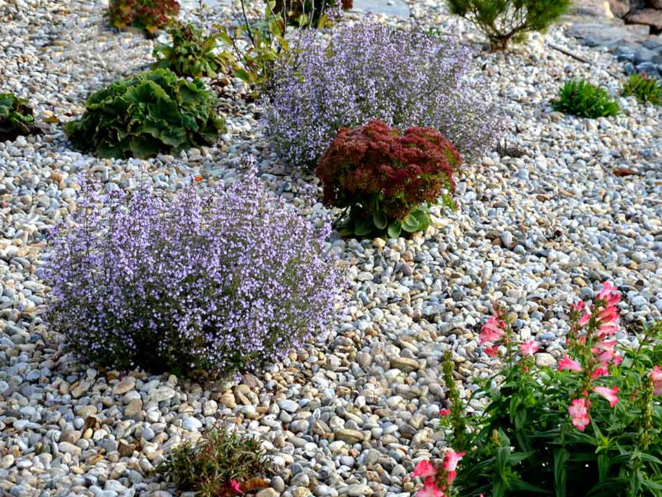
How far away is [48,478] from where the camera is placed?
11.0 feet

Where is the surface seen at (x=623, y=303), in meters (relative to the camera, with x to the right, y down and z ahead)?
(1.60, 0.30, 4.87)

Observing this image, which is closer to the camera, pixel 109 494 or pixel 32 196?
pixel 109 494

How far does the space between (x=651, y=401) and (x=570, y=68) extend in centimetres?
647

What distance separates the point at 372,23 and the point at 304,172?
6.82ft

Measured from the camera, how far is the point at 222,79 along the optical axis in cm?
710

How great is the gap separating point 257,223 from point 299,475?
1.23 metres

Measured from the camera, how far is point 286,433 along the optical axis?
3.68 m

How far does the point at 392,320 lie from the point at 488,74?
13.7 ft

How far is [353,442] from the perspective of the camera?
12.1 ft

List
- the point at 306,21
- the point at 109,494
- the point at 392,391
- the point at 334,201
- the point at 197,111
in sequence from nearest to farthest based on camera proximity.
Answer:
the point at 109,494, the point at 392,391, the point at 334,201, the point at 197,111, the point at 306,21

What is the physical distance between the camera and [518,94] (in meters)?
7.65

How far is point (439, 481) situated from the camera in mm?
2267

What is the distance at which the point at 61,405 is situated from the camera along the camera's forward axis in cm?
375

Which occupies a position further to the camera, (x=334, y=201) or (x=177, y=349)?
(x=334, y=201)

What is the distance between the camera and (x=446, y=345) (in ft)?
14.4

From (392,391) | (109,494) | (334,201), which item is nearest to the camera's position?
(109,494)

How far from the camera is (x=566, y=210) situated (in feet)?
19.1

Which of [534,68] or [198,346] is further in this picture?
[534,68]

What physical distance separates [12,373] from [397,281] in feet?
6.65

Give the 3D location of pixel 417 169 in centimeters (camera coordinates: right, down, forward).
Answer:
(46, -42, 482)

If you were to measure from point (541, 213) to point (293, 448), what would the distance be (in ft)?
9.21

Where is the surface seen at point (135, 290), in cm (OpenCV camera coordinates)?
(-81, 17, 376)
